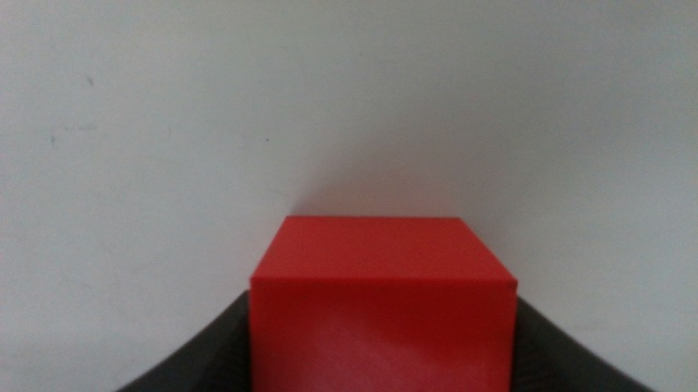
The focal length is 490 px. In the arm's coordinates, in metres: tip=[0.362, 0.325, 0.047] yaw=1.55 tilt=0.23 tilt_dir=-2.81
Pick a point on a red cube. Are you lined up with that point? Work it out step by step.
Red cube: pixel (384, 292)
Going straight down, the gripper lands at: (376, 326)
Offset right in the image ≈ 0.002 m
Offset up in the image ≈ 0.016 m
Image right, in the arm's axes = (cos(yaw), sin(yaw)) = (cos(1.55), sin(1.55)) = (0.021, 1.000)
Image up, in the arm's axes = (-sin(yaw), cos(yaw)) = (-1.000, 0.021)
Move = offset right · image right + offset up · image up = 0.002 · (0.021, 1.000) + 0.016 · (-1.000, 0.021) = (-0.016, 0.002) m
Goal = tip + move = (0.362, 0.325) + (-0.016, 0.002) = (0.346, 0.327) m
Distance to move = √((-0.016)² + 0.002²) = 0.016 m
Lined up (within 0.02 m)? 0.016 < 0.02, so yes
